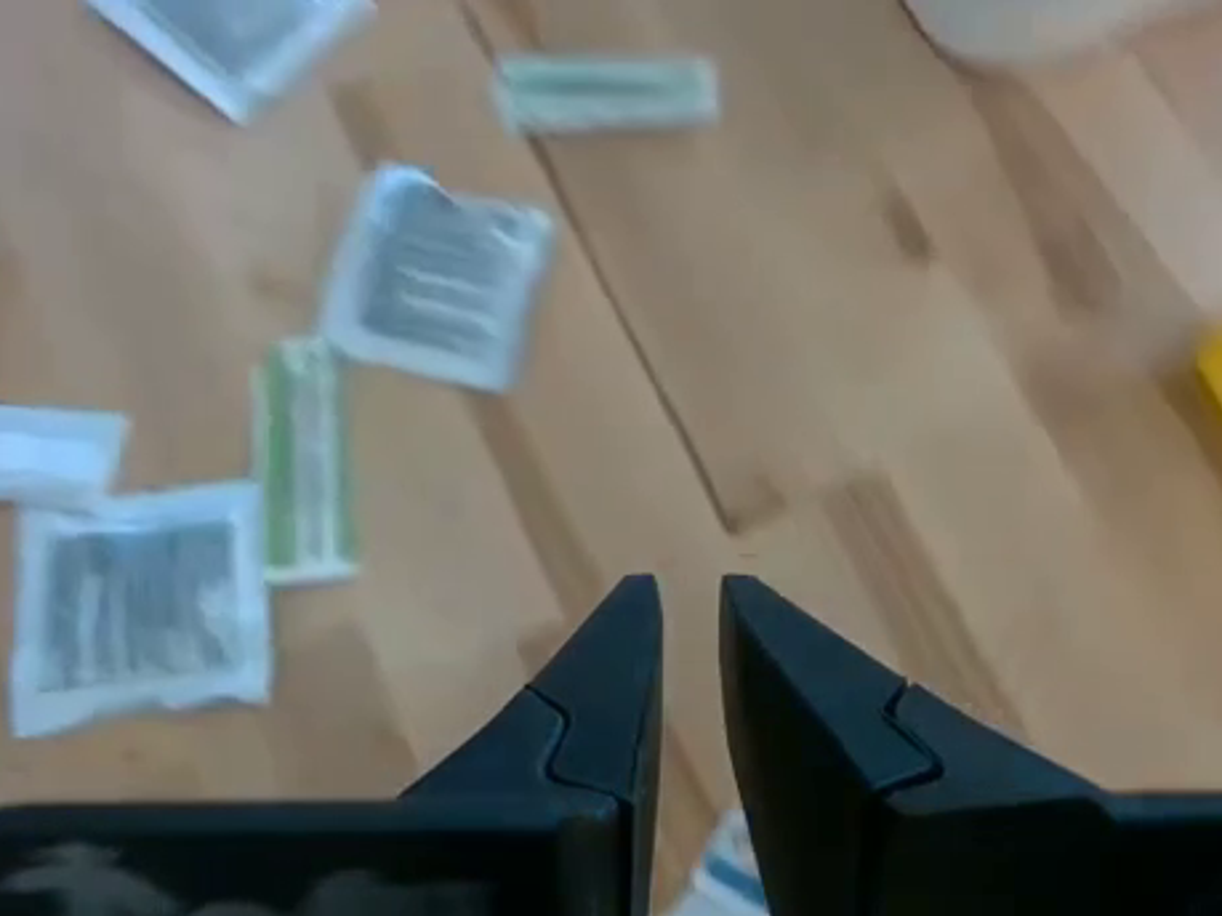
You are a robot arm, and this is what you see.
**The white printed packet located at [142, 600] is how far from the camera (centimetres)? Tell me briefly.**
Maybe 19.7 cm.

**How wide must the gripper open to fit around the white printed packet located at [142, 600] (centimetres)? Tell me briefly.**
Something like 5.5 cm.

